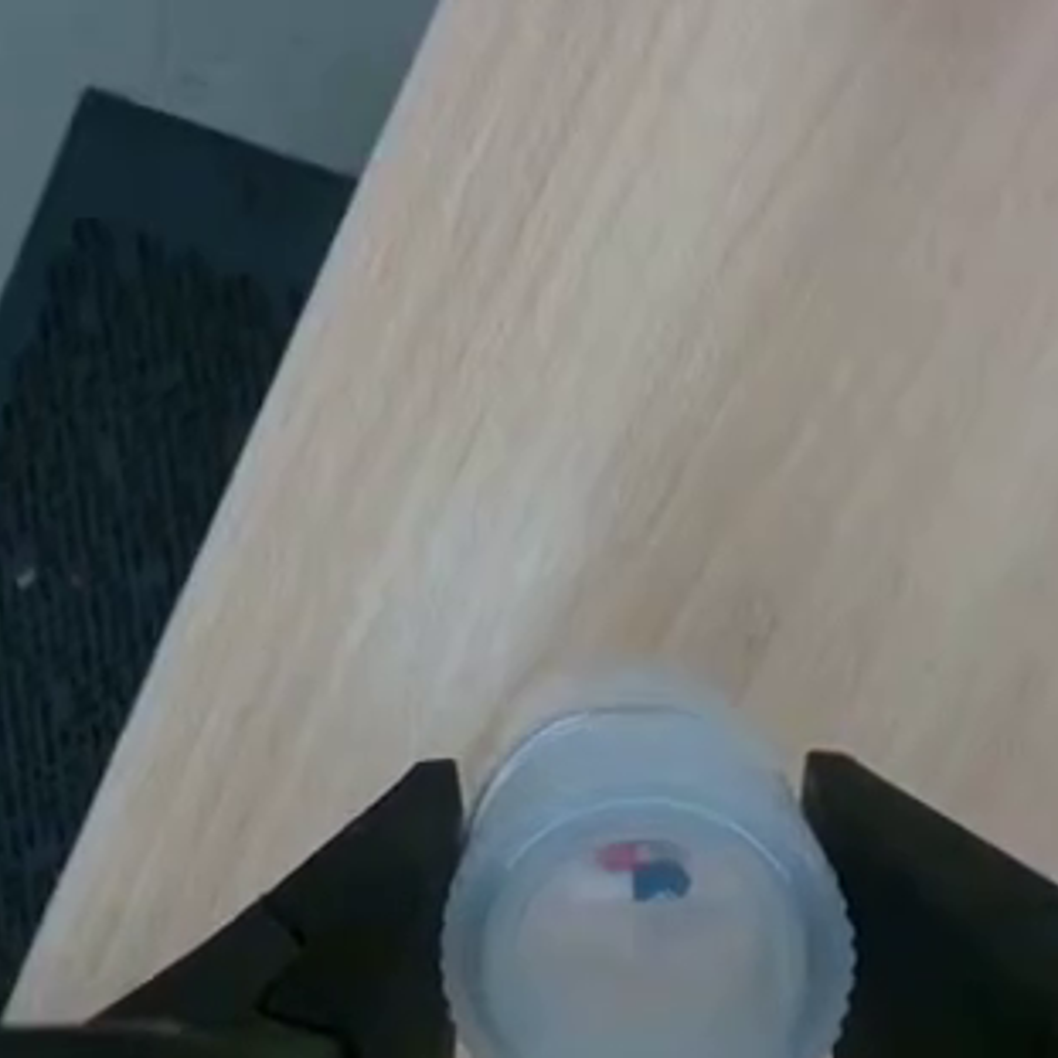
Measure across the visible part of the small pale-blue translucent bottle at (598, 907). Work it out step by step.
Real span ≈ 3.1 cm
Opposite edges: (457, 871), (856, 975)
Apparent span = √((856 - 457)² + (975 - 871)²) = 412 px
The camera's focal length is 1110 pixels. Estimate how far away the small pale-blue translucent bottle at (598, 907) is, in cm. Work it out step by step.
Distance = focal length · real span / apparent span = 1110 · 3.1 / 412 = 8.4 cm
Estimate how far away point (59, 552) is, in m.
0.594
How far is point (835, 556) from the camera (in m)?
0.152
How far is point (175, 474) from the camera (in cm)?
59.0
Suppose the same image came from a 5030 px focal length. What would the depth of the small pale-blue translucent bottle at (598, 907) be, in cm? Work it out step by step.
Distance = focal length · real span / apparent span = 5030 · 3.1 / 412 = 37.8 cm
